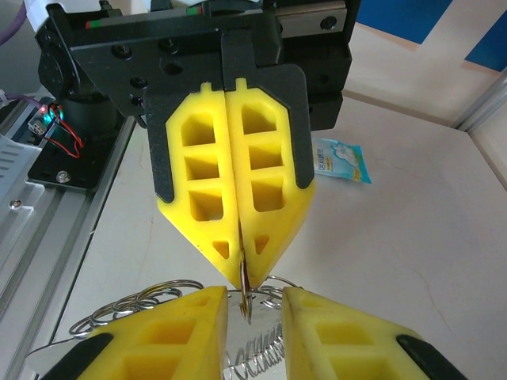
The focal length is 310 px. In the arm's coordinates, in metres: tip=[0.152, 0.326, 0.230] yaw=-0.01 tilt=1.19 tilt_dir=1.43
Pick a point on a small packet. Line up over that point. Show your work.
Small packet: pixel (341, 161)
Spot straight below the gripper: (254, 303)
Error right in the picture ≈ 0.204 m
Error up in the picture ≈ 0.314 m
Picture right, in the arm's axes = (cos(yaw), sin(yaw)) = (cos(-0.01), sin(-0.01)) = (1.000, -0.010)
Picture up, in the arm's axes = (-sin(yaw), cos(yaw)) = (0.010, 1.000)
Move = error right × picture right + error up × picture up = 0.204 × (1.000, -0.010) + 0.314 × (0.010, 1.000) = (0.207, 0.312) m
Target = tip + move = (0.152, 0.326) + (0.207, 0.312) = (0.359, 0.638) m
Length of the move = √(0.207² + 0.312²) = 0.374 m
Lined up before moving (within 0.02 m)? 0.374 ≥ 0.02, so no
